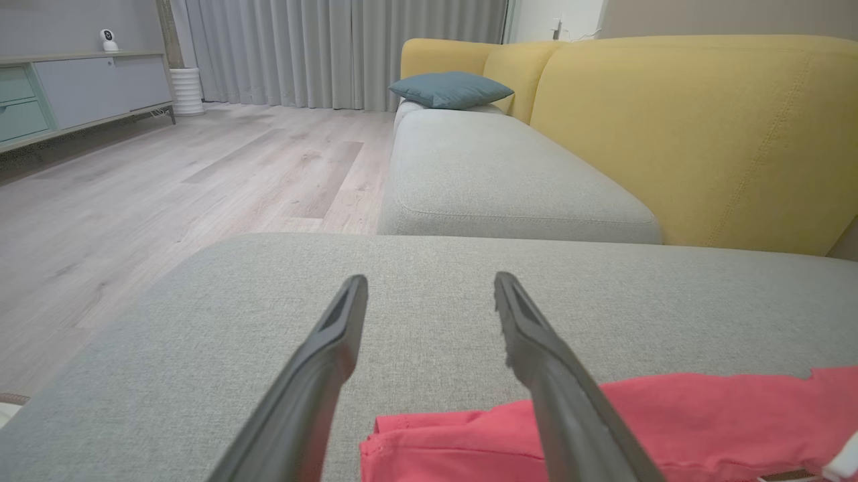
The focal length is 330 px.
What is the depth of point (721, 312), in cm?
31.3
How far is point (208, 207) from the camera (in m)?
1.30
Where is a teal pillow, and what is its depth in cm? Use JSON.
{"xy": [450, 91], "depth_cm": 154.0}
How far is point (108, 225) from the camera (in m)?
1.12
